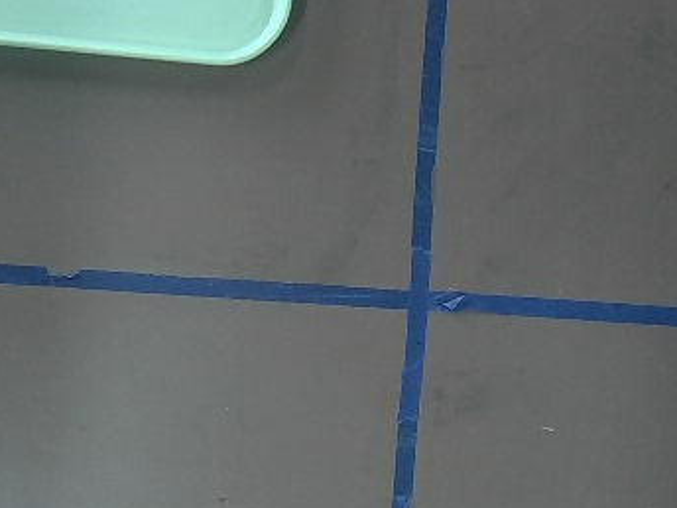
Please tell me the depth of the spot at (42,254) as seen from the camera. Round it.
0.46 m, roughly.
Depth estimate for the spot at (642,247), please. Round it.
Roughly 0.48 m.
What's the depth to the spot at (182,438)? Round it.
Looks like 0.46 m.
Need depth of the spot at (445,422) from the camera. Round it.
It's roughly 0.47 m from the lens.
